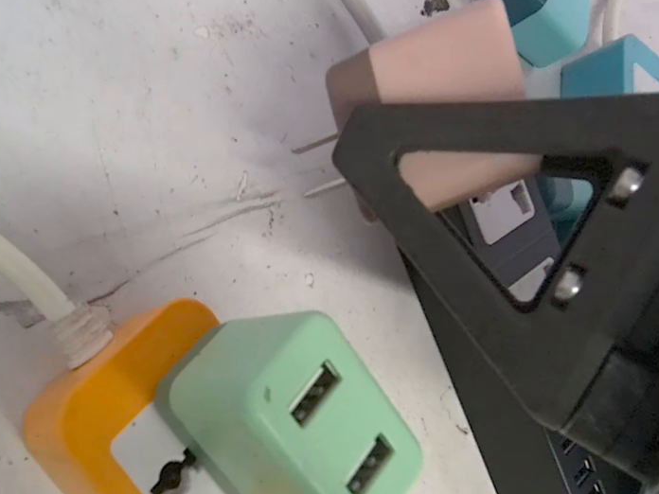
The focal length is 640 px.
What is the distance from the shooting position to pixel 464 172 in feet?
0.53

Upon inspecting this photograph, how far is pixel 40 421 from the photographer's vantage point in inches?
5.37

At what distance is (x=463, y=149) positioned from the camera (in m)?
0.15

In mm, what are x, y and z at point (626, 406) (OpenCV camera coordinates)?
(57, 30, 131)

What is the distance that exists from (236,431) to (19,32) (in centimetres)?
12.7

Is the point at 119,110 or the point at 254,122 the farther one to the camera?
the point at 254,122

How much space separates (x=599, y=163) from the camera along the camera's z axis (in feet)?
0.47

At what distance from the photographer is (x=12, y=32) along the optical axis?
0.570 ft

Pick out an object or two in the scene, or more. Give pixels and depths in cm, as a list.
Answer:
- green plug (294, 427): 11.1 cm
- orange strip (108, 377): 13.7 cm
- pink plug (432, 62): 16.5 cm

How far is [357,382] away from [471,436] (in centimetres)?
14.7

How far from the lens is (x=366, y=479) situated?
0.12 m

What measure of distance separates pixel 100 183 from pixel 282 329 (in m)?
0.09

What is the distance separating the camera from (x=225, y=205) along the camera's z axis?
205 mm

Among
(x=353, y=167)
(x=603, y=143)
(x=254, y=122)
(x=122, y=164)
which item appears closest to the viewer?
(x=603, y=143)

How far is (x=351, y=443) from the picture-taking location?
118mm

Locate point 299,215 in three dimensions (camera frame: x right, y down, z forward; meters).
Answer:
(-0.012, -0.009, 0.223)

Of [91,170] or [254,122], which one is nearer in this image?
[91,170]

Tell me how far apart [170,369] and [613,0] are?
0.35 m
